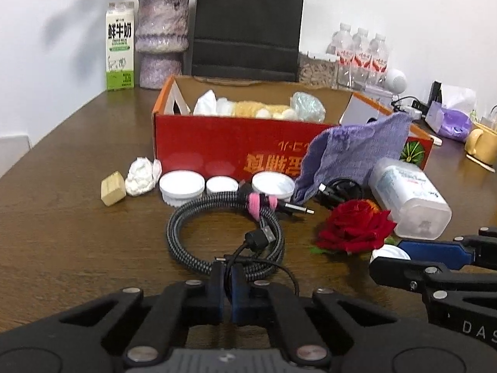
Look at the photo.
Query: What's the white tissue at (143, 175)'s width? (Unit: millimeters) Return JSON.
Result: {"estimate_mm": 29}
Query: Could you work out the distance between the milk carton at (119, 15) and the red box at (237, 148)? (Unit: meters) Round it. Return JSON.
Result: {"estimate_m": 0.57}
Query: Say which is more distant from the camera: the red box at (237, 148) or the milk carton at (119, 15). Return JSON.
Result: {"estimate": "milk carton"}
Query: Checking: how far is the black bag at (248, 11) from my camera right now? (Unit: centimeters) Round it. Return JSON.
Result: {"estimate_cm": 58}
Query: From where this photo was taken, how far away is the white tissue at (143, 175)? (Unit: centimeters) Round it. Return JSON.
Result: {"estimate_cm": 26}
